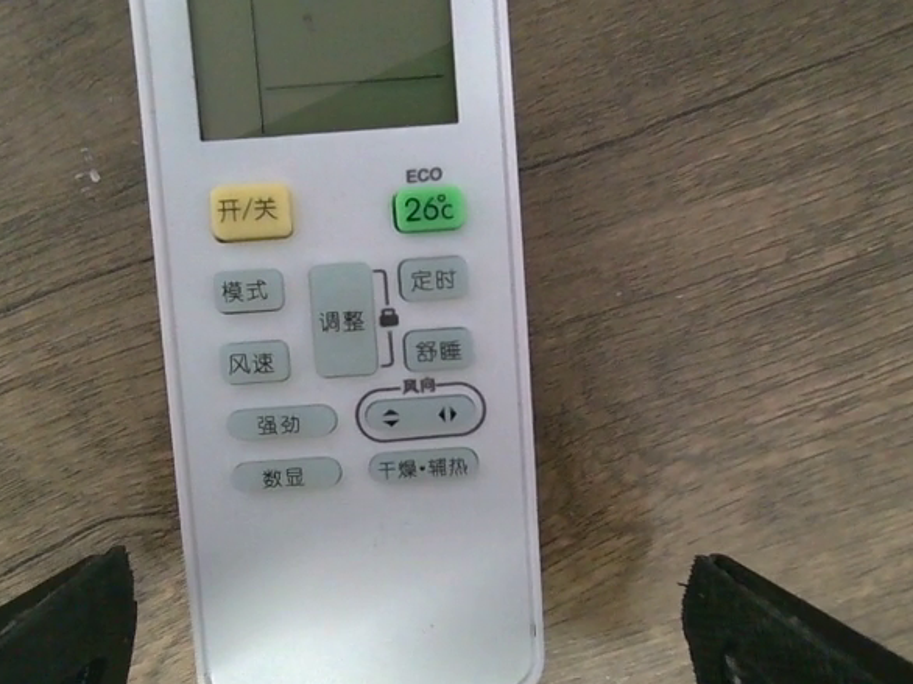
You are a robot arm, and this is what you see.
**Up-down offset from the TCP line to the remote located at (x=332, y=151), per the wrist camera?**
6.3 cm up

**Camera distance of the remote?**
8.8 cm

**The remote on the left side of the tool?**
yes

